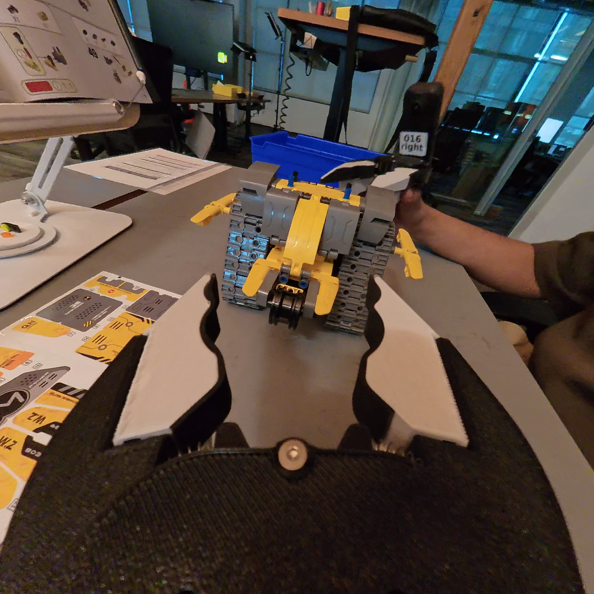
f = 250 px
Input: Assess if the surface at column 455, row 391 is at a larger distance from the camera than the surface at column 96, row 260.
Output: Nope
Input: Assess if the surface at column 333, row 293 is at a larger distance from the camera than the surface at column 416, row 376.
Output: Yep
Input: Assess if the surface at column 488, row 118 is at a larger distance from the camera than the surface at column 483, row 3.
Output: Yep
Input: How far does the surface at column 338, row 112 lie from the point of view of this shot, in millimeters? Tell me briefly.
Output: 1506 millimetres from the camera.
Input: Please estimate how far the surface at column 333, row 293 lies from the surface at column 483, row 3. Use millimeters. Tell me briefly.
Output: Somewhere around 3022 millimetres.
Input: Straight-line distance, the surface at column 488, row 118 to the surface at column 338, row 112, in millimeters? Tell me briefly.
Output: They're about 4148 millimetres apart.
